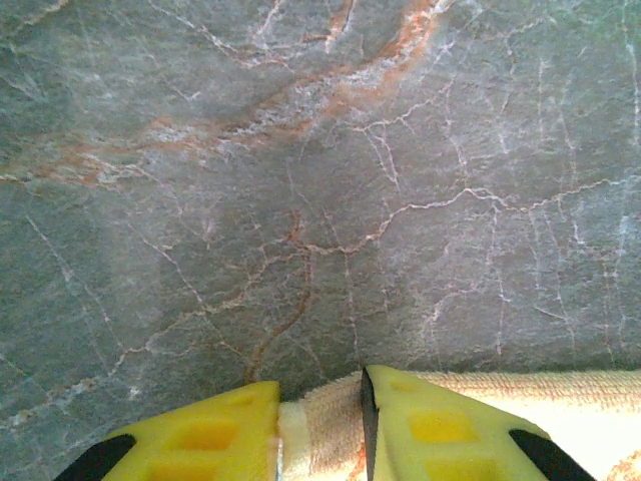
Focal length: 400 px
Quick one: depth of the towel located at (521, 382)? [centimetres] Just the number. Answer: 10
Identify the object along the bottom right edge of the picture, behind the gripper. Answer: It is a pale, cream-coloured cloth that looks like a towel, with some orange-brown patterning.
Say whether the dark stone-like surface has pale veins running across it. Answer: Yes, it does.
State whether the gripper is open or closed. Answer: Nearly closed, with a small gap.
